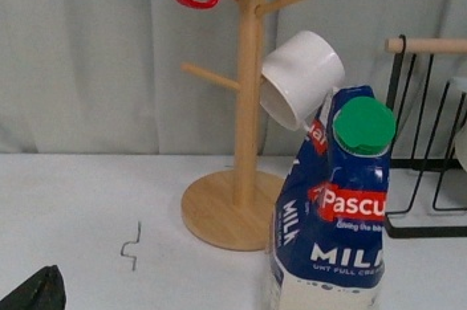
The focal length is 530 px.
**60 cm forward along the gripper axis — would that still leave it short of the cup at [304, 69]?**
No.

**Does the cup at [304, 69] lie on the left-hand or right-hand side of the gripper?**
Right.

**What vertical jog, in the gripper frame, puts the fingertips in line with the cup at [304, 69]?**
Down 9.4 cm.

